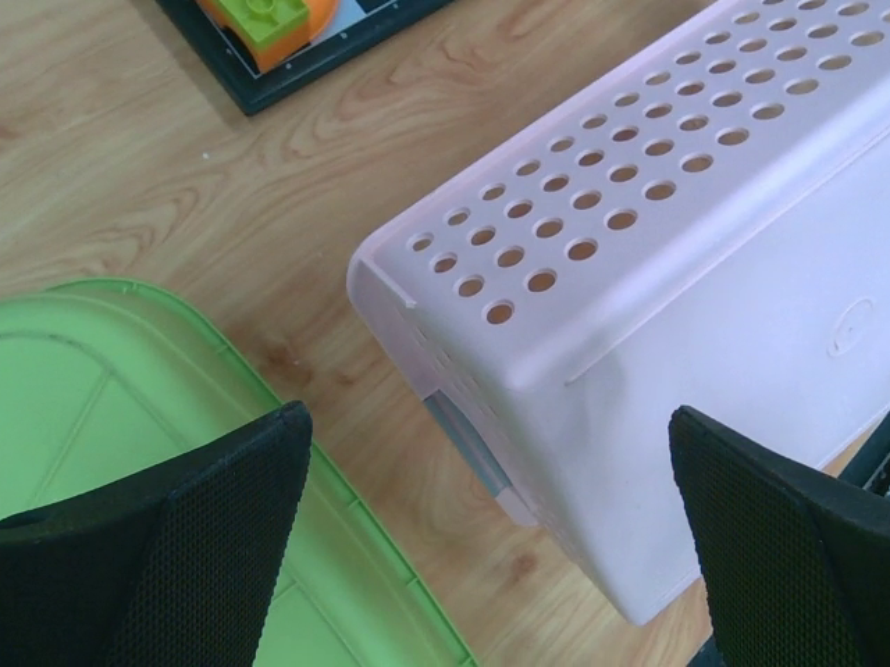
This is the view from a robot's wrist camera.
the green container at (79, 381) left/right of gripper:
left
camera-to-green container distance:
21.7 centimeters
